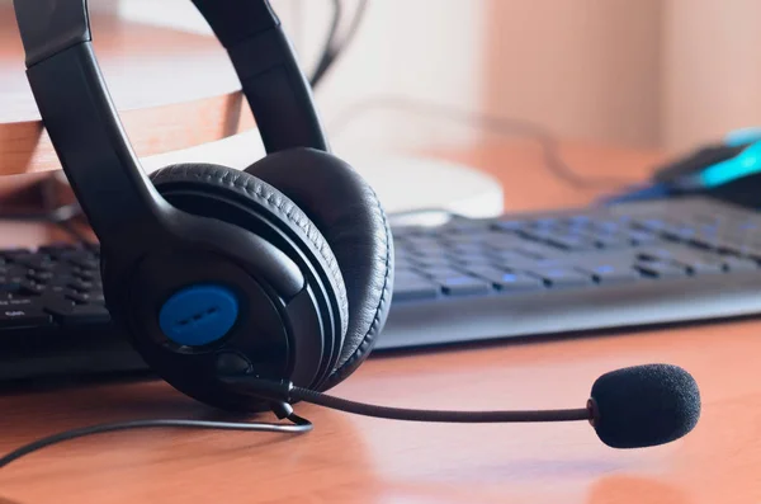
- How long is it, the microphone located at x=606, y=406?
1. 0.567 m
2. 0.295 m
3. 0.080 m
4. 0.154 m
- 4
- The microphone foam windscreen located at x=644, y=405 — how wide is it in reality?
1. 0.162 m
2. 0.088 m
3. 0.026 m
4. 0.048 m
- 3
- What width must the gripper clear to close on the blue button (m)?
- 0.027 m
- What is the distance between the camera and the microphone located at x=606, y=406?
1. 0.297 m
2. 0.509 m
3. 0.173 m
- 2
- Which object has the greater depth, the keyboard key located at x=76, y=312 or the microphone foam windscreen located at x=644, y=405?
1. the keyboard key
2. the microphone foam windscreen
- 1
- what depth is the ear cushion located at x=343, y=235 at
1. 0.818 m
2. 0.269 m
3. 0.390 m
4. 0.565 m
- 4
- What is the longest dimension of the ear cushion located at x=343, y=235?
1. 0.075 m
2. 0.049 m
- 1
